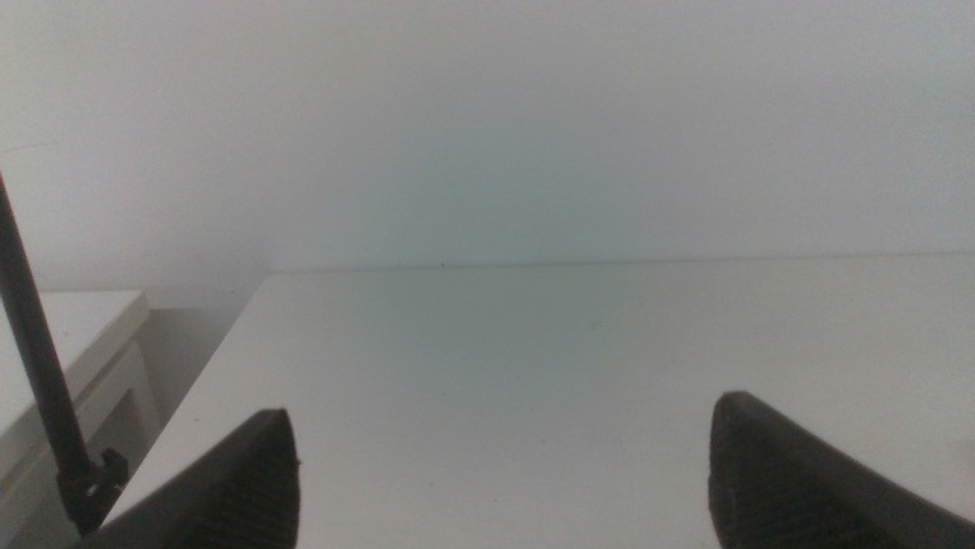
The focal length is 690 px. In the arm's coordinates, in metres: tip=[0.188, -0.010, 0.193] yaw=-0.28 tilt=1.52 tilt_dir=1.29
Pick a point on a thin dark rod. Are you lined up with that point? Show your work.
Thin dark rod: at (40, 380)
Spot straight below the gripper: below the image
Gap right in the image ≈ -0.289 m
Gap up in the image ≈ 0.280 m
Image right, in the arm's axes = (cos(yaw), sin(yaw)) = (cos(-0.28), sin(-0.28)) = (0.961, -0.276)
Image up, in the arm's axes = (-sin(yaw), cos(yaw)) = (0.276, 0.961)
Move = gap right × image right + gap up × image up = -0.289 × (0.961, -0.276) + 0.280 × (0.276, 0.961) = (-0.200, 0.349) m
Goal = tip + move = (0.188, -0.010) + (-0.200, 0.349) = (-0.012, 0.339) m
Length of the move = √((-0.200)² + 0.349²) = 0.402 m
Lined up (within 0.02 m)? 0.402 ≥ 0.02, so no
